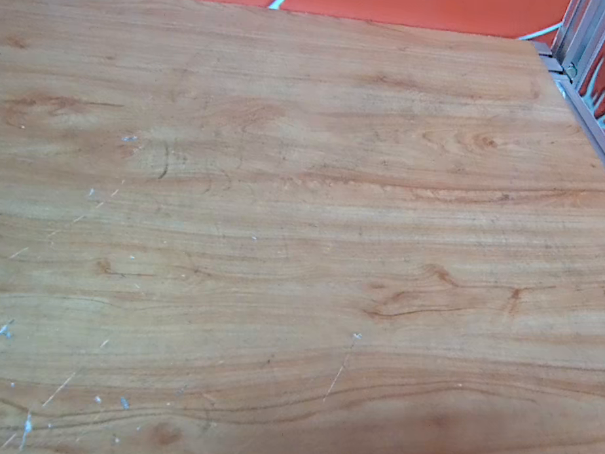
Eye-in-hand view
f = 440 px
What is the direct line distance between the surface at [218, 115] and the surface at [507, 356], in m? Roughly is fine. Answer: 0.22m
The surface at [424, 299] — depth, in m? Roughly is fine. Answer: 0.21m
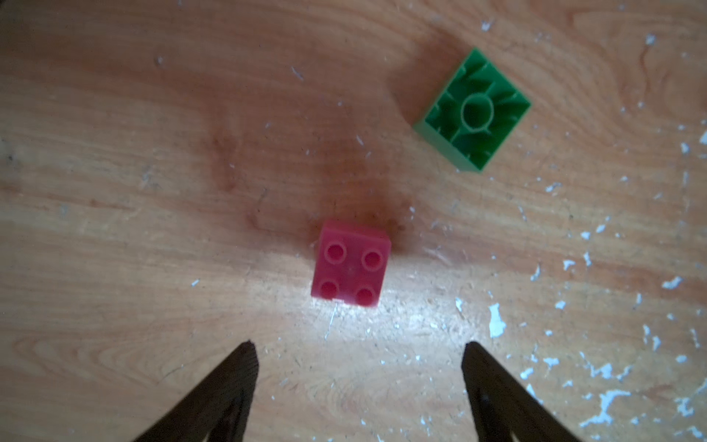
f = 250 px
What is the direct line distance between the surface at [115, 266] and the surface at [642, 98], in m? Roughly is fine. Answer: 0.27m
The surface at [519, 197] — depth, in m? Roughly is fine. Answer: 0.13m
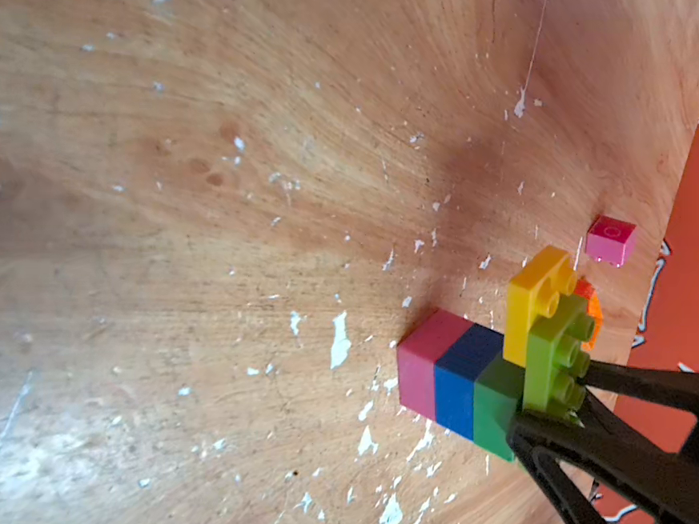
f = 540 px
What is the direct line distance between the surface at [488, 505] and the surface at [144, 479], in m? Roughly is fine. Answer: 0.28m
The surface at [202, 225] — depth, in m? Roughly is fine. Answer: 0.15m
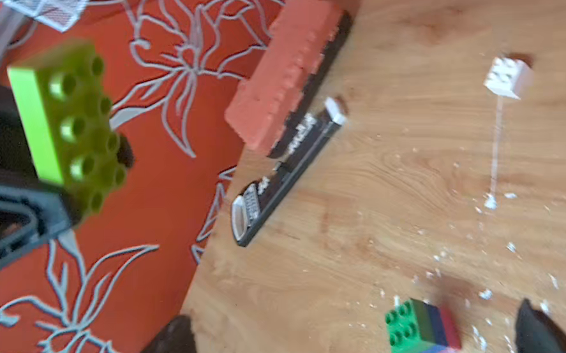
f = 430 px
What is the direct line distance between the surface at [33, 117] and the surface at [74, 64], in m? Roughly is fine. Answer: 0.02m
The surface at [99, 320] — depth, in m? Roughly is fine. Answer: 0.84m
